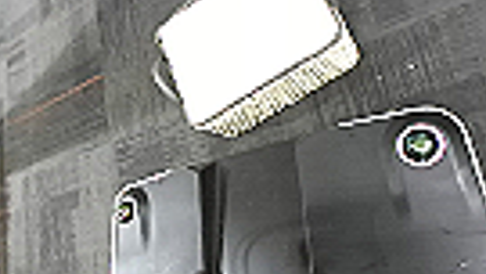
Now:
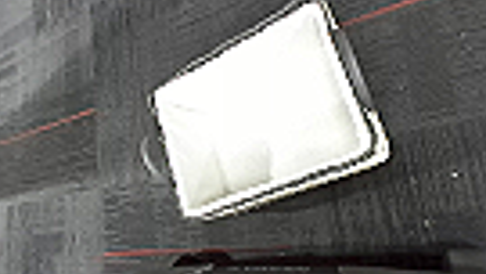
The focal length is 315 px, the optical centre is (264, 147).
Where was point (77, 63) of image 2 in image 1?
[83, 37]
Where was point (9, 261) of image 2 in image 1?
[27, 226]
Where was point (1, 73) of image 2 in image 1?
[11, 60]
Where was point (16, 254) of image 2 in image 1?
[34, 218]
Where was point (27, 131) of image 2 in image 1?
[39, 106]
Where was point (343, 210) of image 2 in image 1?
[325, 114]
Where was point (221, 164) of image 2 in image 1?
[219, 95]
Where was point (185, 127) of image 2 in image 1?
[187, 60]
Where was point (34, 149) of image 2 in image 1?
[46, 121]
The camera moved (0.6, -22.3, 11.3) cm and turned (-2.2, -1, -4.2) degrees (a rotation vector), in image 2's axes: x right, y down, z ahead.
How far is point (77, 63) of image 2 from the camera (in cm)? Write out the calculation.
In image 1: (83, 37)
Lens distortion: small
With the camera's turn undone = (83, 37) rotated by (2.2, 1, 4.2) degrees = (97, 11)
Disparity in y = 11 - 63 = -52 px
Pixels from centre = 11 - 147 = -136 px
Depth = (focal length · move down - pixels from centre · move ahead) / disparity = (315 · (-22.3) - (-136) · 11.3) / (-52) = (-7024.5 - (-1536.8)) / (-52) = -5487.7 / (-52) = 105.5 cm
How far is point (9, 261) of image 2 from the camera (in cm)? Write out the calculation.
In image 1: (27, 226)
Lens distortion: small
With the camera's turn undone = (27, 226) rotated by (2.2, 1, 4.2) degrees = (33, 195)
Disparity in y = 195 - 261 = -66 px
Pixels from centre = 195 - 147 = 48 px
Depth = (focal length · move down - pixels from centre · move ahead) / disparity = (315 · (-22.3) - 48 · 11.3) / (-66) = (-7024.5 - 542.4) / (-66) = -7566.9 / (-66) = 114.6 cm
